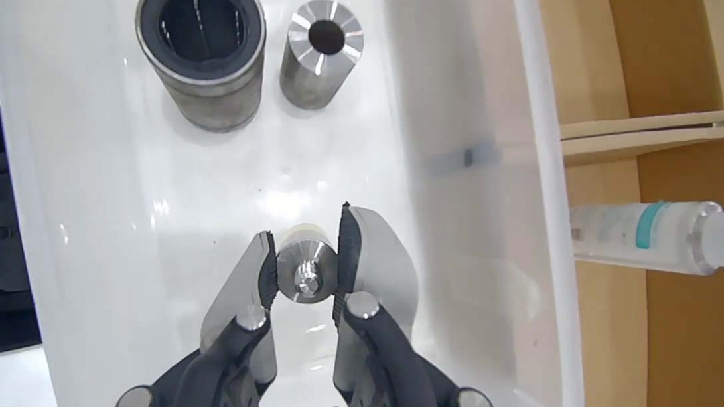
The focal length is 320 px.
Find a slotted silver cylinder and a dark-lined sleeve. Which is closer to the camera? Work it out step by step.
Slotted silver cylinder: pixel (320, 56), depth ≈ 15.3 cm
Dark-lined sleeve: pixel (200, 64), depth ≈ 12.6 cm
Depths: 12.6 < 15.3
Closer to the camera: dark-lined sleeve
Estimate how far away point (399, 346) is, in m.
0.08
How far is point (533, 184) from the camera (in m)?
0.13
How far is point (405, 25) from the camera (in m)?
0.19
